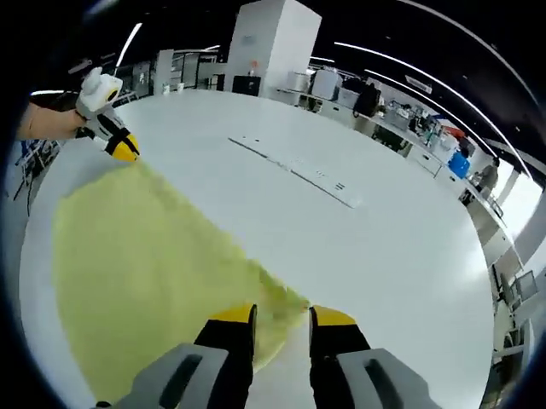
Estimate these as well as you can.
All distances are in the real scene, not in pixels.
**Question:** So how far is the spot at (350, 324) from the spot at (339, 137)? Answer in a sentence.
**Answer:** The distance of the spot at (350, 324) from the spot at (339, 137) is about 57.5 centimeters.

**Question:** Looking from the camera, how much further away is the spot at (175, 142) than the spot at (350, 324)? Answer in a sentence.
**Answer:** The spot at (175, 142) sits deeper in the scene than the spot at (350, 324), by 23.4 centimeters.

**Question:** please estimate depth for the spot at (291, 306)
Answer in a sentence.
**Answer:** From the viewpoint of this photo, the spot at (291, 306) is 13.5 centimeters away.

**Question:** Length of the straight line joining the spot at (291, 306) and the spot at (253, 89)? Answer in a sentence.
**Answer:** distance from the spot at (291, 306) to the spot at (253, 89) is roughly 281.2 centimeters

